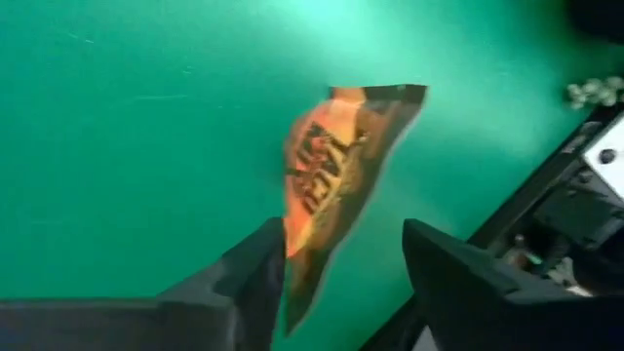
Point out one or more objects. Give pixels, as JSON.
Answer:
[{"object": "brown-orange packet", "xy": [331, 180]}]

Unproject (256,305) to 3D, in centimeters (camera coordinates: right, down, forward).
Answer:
(-1.5, 3.1, 7.7)

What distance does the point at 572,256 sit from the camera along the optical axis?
0.563 feet

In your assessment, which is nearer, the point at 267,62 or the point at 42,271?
the point at 267,62

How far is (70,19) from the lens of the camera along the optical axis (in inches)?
6.70

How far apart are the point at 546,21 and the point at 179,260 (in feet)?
0.896

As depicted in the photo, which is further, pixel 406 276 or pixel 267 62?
pixel 406 276

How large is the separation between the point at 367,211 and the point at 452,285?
0.138 metres

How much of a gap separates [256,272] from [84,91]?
17.5 cm

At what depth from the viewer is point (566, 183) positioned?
200 mm

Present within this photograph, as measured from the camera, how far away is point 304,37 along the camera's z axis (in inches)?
7.09

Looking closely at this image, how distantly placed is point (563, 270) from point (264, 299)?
0.622 ft

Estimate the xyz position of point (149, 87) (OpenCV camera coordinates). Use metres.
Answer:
(-0.097, -0.052, 0.183)

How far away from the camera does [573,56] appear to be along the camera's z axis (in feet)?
0.627

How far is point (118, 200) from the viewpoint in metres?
0.201

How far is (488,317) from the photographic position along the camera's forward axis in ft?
0.205

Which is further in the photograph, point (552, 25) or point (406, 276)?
point (406, 276)

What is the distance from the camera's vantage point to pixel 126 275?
0.216 meters
